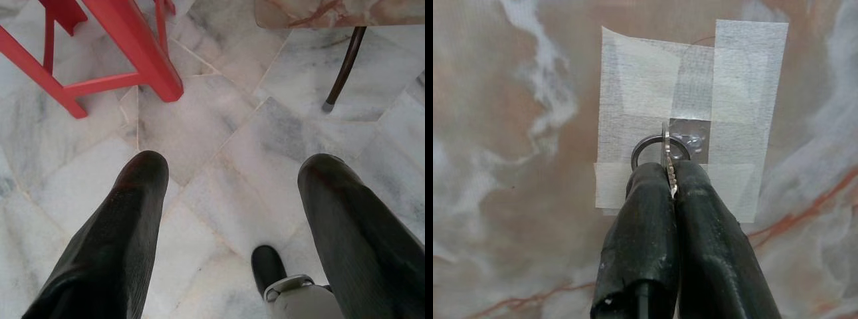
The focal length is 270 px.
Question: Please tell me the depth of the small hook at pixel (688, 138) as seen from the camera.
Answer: 13.6 cm

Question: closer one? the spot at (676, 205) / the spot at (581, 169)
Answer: the spot at (676, 205)

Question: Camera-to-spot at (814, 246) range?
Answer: 18.9 cm

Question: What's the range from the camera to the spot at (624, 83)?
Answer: 12.0 cm

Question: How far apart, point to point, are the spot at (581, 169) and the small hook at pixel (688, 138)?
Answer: 5.7 cm

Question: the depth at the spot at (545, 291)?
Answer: 17.4 cm

